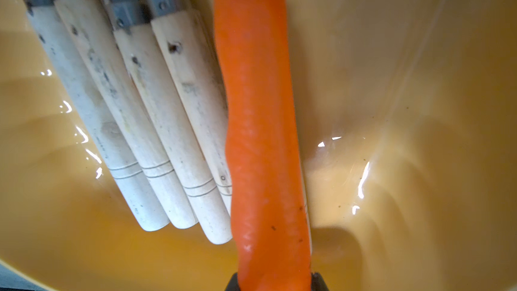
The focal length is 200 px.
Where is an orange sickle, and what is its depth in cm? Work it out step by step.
Position in the image: (261, 146)
Endpoints: (230, 172), (300, 165)
Apparent span = √((300 − 230)² + (172 − 165)²) = 70 px
Actual span ≈ 2.6 cm
Depth = focal length × actual span ÷ apparent span = 200 × 2.6 ÷ 70 = 7.4 cm
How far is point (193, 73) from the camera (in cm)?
9.2
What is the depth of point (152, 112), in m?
0.107
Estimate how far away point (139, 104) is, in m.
0.108
